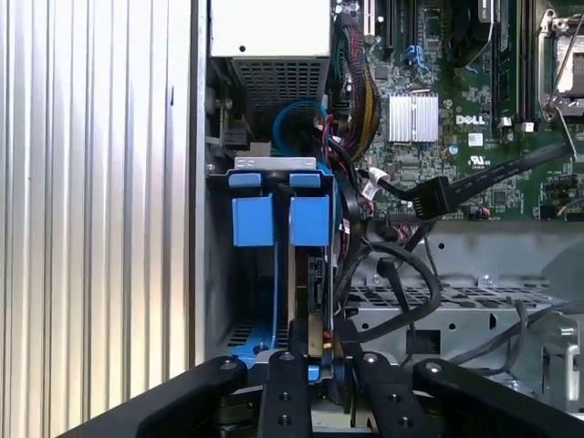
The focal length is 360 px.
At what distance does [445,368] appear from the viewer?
11.0 cm

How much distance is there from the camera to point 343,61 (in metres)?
0.295

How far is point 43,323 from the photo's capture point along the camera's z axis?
0.349m

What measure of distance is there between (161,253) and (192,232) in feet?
0.614

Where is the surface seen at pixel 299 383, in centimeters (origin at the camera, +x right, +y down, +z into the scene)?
(0.2, 4.4, 9.9)

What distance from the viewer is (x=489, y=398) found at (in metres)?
0.092

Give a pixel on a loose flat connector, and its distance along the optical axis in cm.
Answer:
(429, 195), 13.2 cm

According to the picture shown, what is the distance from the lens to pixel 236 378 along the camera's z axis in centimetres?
10.5

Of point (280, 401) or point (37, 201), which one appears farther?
point (37, 201)

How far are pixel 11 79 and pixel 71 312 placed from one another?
237 millimetres

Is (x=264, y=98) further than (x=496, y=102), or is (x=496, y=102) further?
(x=496, y=102)

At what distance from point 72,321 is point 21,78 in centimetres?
24.5

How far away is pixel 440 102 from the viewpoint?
32.5cm

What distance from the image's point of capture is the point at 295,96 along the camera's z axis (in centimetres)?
23.7

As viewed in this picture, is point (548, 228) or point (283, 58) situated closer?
point (283, 58)

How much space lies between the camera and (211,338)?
0.681ft

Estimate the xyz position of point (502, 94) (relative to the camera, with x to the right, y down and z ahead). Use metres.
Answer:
(0.183, -0.112, 0.312)

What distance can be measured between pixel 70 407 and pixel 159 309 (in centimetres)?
12.9

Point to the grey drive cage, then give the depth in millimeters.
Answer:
(312,292), 198 millimeters
